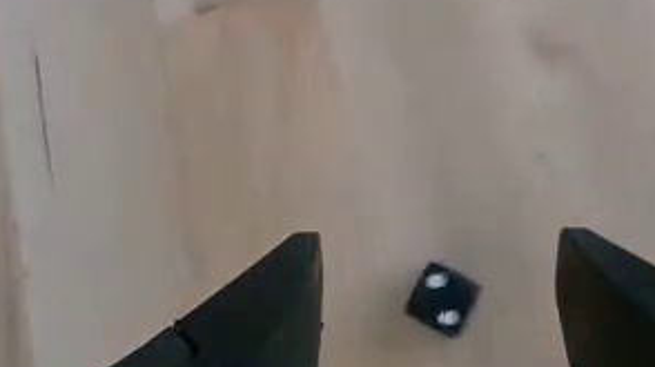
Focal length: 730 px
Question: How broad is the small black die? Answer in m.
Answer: 0.014 metres

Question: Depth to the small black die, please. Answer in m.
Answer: 0.175 metres

